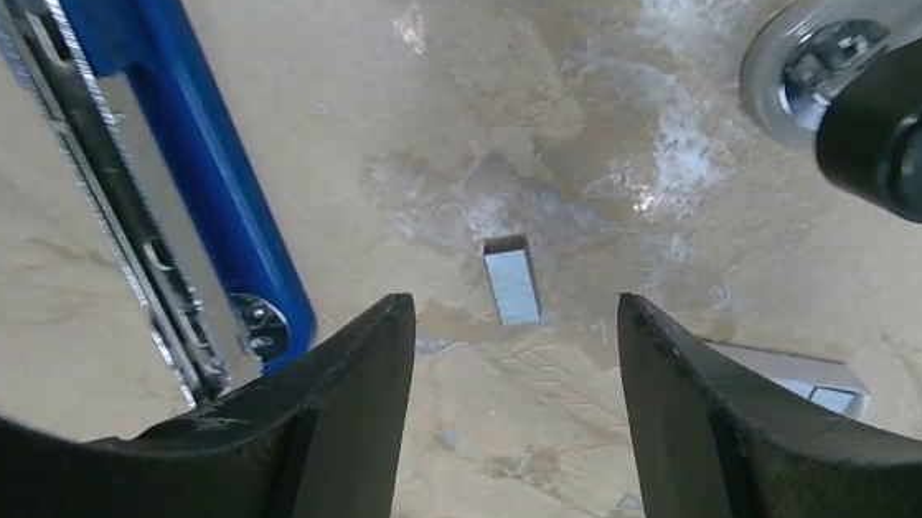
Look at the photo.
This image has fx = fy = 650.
- how far is the blue metal stapler at column 81, row 5 in front of gripper along the direction its pointing
- Roughly 4.4 centimetres.
- State the lateral offset of the blue metal stapler at column 81, row 5 with respect to the gripper tips.
- About 9.3 centimetres left.
